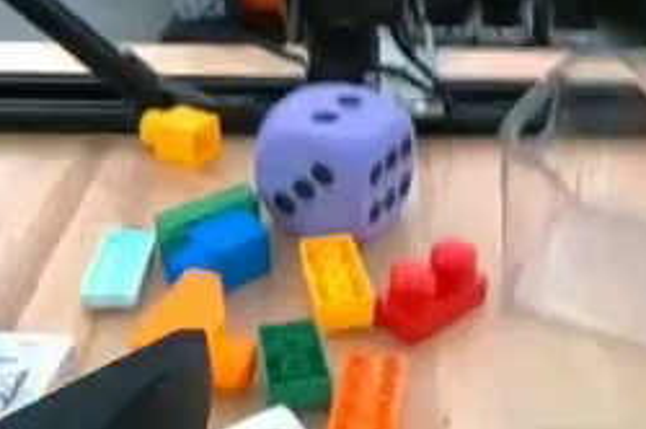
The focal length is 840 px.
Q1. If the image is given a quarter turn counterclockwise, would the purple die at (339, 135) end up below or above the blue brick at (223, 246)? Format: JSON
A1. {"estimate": "above"}

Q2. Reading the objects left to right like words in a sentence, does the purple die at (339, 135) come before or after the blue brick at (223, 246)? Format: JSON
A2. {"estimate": "after"}

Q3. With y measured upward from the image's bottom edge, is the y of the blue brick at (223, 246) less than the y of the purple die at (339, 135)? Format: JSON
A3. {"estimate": "yes"}

